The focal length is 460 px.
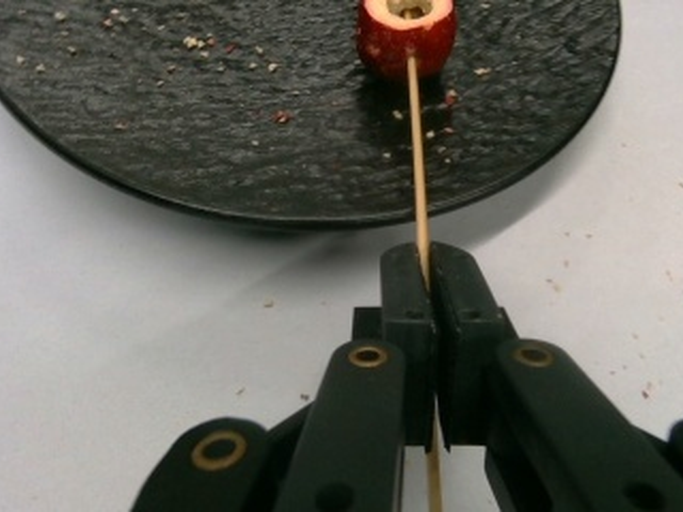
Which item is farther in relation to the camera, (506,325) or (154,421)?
(154,421)

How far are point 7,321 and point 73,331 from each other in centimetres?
1.7

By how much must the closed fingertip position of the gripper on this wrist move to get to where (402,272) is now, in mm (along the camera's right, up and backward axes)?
(-6, 4, 22)

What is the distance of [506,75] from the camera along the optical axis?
0.145 meters

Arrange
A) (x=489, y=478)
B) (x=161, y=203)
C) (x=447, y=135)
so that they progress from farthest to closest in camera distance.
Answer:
(x=447, y=135), (x=161, y=203), (x=489, y=478)

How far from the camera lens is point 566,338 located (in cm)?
12.5

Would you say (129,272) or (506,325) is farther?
(129,272)

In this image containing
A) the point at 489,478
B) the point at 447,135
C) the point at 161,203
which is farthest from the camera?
the point at 447,135

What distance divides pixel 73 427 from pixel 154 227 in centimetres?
5.5

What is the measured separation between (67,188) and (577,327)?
152mm

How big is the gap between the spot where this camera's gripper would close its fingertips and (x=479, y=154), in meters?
0.043

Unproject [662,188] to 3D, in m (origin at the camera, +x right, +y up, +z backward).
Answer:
(0.108, 0.023, -0.147)

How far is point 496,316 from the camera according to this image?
2.91 inches

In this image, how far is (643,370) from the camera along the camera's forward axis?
0.400ft

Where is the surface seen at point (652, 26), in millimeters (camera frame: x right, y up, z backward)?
(128, 95, -180)

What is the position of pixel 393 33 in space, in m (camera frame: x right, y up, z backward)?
(0.014, 0.057, -0.118)

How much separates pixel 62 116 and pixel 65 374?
65 mm

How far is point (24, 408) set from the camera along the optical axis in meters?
0.115

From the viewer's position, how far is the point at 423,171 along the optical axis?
122 mm

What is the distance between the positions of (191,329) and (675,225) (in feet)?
0.495

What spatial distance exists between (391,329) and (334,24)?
12.2cm

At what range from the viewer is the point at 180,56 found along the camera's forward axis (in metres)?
0.147

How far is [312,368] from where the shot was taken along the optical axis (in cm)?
12.1

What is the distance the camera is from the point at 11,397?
116 mm

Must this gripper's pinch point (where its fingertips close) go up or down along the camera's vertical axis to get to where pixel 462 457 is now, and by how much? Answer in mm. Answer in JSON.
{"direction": "down", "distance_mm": 37}

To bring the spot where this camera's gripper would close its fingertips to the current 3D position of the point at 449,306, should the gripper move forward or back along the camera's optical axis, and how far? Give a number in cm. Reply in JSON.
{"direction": "back", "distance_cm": 3.4}

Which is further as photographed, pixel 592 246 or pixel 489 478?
pixel 592 246
